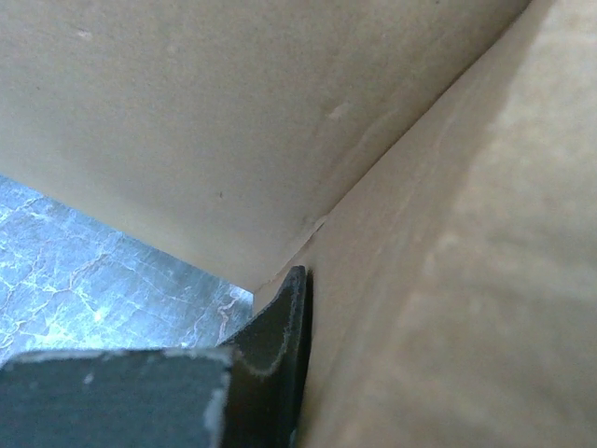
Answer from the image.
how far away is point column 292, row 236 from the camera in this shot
It's 169 mm away.

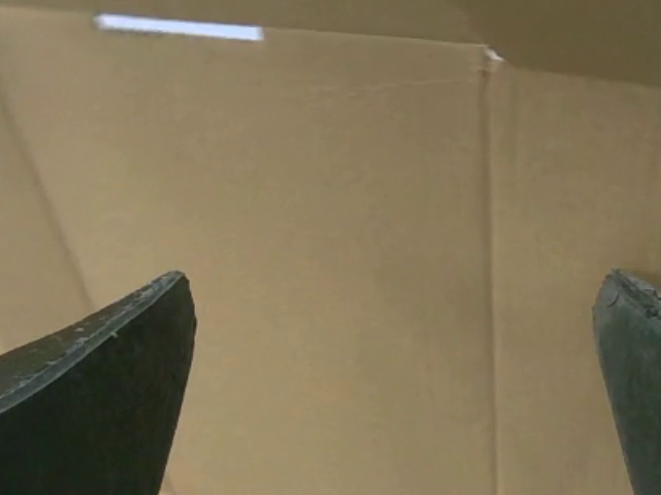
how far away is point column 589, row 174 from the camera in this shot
It's 140 mm away.

